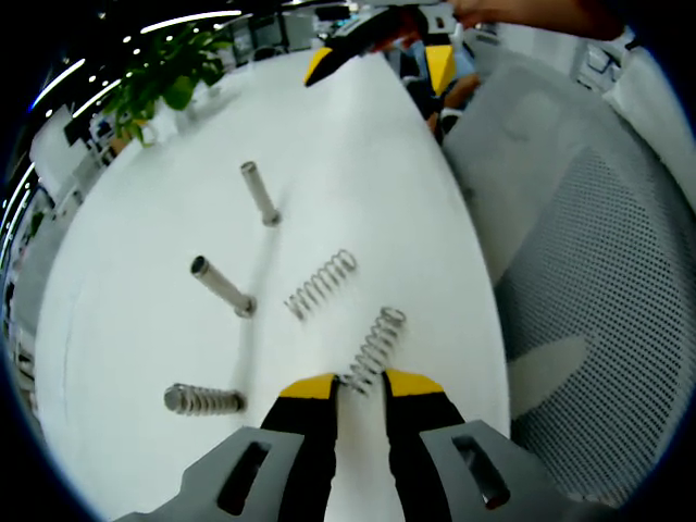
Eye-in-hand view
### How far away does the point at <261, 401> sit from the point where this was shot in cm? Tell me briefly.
It's roughly 11.4 cm from the lens.

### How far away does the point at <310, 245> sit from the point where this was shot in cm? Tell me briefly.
It's roughly 17.0 cm from the lens.

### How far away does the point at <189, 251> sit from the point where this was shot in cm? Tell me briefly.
It's roughly 17.6 cm from the lens.

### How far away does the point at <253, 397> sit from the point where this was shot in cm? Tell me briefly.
It's roughly 11.6 cm from the lens.

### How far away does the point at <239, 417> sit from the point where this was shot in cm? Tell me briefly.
It's roughly 10.8 cm from the lens.

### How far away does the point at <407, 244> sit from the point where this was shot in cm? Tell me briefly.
It's roughly 16.5 cm from the lens.

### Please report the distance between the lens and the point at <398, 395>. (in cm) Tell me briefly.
I'd estimate 8.5 cm.

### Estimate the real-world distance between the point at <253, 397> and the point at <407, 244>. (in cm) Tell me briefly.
Looks like 14.8 cm.

